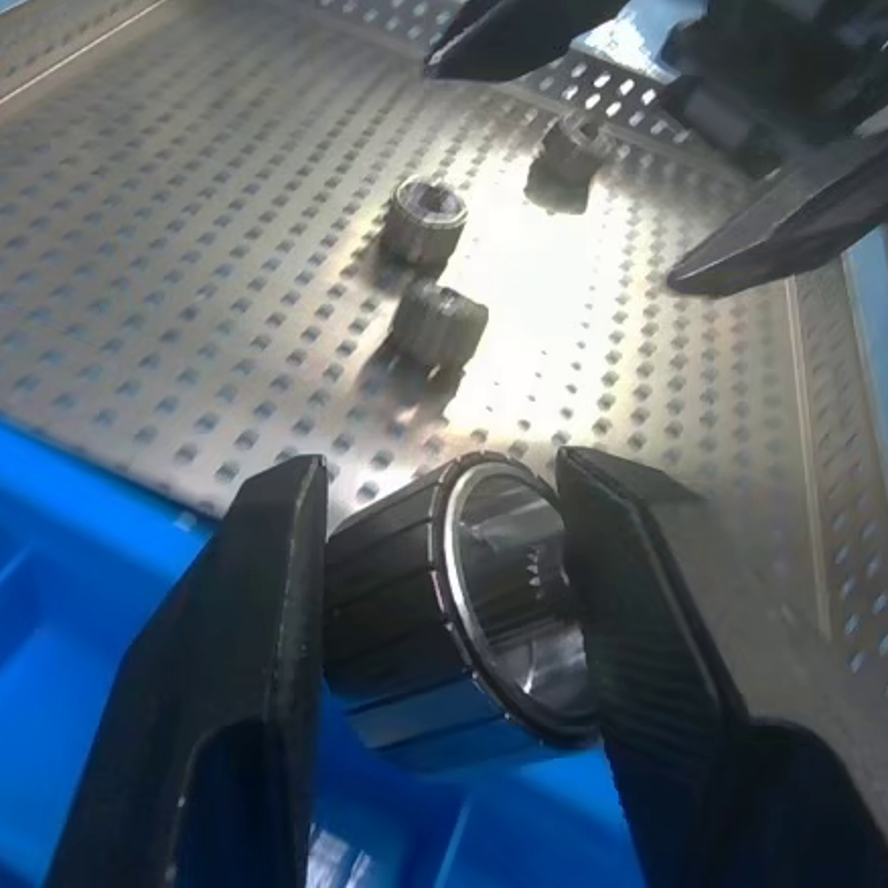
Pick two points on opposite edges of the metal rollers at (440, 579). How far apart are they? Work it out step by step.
Actual size ≈ 3.2 cm
Edge pixels: (422, 476), (473, 766)
Size in the image = √((473 − 422)² + (766 − 476)²) = 294 px
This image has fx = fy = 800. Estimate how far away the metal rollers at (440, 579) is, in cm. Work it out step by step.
Depth = focal length × actual size / size in the image = 800 × 3.2 / 294 = 8.7 cm
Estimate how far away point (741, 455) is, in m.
0.32
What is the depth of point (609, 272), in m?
0.39
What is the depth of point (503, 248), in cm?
38.0
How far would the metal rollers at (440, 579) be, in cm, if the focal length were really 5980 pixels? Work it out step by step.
Depth = focal length × actual size / size in the image = 5980 × 3.2 / 294 = 65.1 cm
